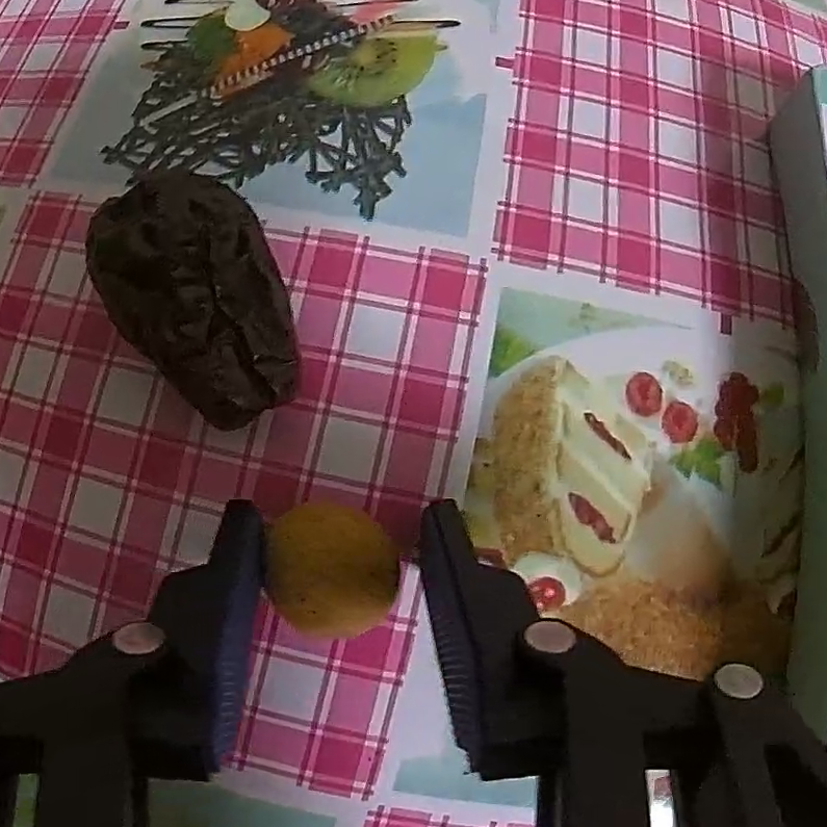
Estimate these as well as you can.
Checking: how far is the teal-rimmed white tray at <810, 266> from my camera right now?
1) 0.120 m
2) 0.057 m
1
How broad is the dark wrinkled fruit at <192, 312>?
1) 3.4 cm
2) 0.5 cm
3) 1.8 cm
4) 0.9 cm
1
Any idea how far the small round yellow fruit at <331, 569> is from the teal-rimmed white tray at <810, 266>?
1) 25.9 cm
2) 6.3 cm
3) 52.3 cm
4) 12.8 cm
4
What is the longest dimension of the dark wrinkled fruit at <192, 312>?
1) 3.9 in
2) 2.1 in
2
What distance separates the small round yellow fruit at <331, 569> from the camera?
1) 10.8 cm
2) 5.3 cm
1
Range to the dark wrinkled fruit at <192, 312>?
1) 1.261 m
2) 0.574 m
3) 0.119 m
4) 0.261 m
3
